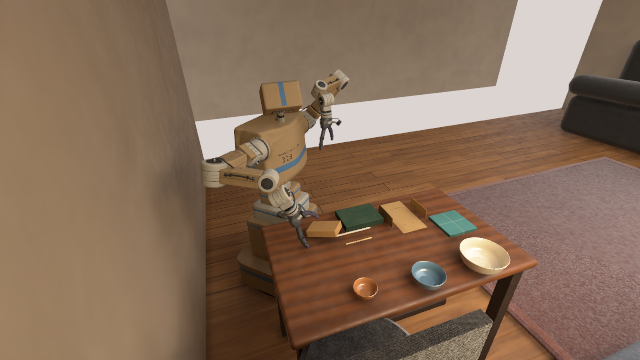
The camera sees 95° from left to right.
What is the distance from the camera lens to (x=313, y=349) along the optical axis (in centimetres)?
82.5

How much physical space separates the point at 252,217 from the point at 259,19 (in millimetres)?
4054

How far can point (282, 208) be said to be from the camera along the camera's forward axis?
1.07 meters

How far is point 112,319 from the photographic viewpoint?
25.46 inches

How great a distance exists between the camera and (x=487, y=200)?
266.0 centimetres

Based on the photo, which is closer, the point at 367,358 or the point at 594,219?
the point at 367,358

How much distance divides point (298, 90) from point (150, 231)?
2.790 ft

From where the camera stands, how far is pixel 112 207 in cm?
75.4

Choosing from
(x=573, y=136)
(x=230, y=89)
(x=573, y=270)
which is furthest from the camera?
(x=230, y=89)

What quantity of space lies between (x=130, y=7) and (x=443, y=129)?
4083 millimetres

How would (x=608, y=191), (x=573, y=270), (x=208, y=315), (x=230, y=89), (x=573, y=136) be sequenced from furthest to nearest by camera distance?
(x=230, y=89) > (x=573, y=136) > (x=608, y=191) > (x=573, y=270) > (x=208, y=315)

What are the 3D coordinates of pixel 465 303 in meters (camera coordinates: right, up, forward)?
(0.875, -0.742, 1.759)

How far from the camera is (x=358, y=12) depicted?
16.719ft

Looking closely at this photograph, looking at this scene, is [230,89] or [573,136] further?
[230,89]

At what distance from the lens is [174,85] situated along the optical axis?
2230mm

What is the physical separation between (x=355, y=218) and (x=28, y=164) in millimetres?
1047

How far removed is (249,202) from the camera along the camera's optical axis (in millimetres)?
2784

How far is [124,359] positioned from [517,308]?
190.8 cm

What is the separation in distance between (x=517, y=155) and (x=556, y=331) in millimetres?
2523

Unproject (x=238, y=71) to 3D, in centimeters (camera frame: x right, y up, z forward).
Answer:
(-136.5, 181.8, 490.2)

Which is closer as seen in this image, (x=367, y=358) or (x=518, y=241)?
(x=367, y=358)

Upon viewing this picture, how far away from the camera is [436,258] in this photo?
110.4 centimetres

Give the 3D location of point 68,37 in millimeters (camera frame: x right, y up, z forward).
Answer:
(-594, 337, 691)
